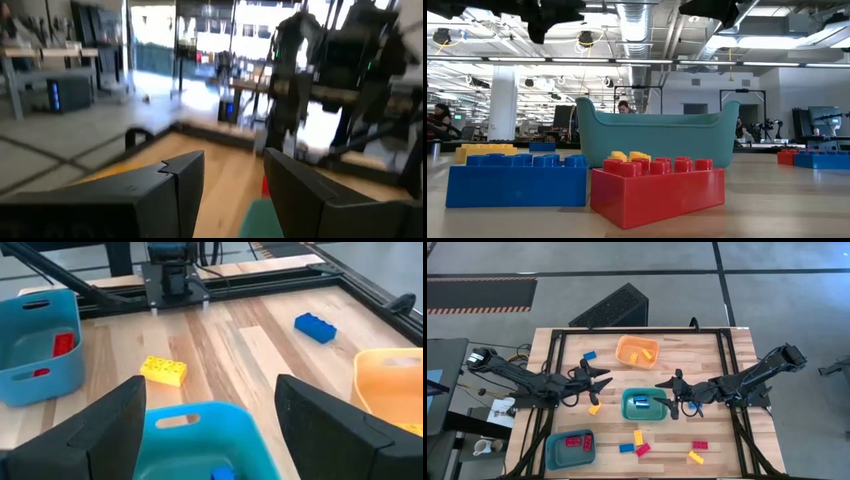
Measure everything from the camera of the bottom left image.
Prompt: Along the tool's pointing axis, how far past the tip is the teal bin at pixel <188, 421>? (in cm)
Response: approx. 19.1 cm

